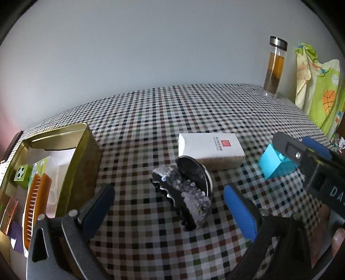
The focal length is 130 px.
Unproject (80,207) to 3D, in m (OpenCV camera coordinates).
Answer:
(-0.090, 0.062, 0.102)

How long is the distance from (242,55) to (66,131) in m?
0.50

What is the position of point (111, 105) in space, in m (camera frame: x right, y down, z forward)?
(-0.139, -0.103, 0.289)

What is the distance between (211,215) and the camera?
114 millimetres

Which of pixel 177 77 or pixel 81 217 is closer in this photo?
pixel 81 217

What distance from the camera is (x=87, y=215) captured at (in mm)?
59

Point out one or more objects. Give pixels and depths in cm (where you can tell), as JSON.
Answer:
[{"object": "orange comb", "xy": [34, 206]}, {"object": "round dark dish", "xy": [195, 172], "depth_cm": 11.1}]

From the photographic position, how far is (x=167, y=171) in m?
0.12

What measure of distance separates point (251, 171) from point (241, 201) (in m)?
0.09

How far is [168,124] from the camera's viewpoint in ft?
0.71

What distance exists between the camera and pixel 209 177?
0.340 ft

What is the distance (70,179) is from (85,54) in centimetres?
33.3

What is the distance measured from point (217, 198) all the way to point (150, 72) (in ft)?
1.10

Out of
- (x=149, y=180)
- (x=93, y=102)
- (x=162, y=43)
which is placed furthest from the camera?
(x=93, y=102)

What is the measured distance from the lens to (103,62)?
0.869 ft

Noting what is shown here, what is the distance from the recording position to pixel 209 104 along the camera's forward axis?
26.5cm

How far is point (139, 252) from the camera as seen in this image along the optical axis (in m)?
0.09

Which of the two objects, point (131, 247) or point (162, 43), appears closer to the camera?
point (131, 247)
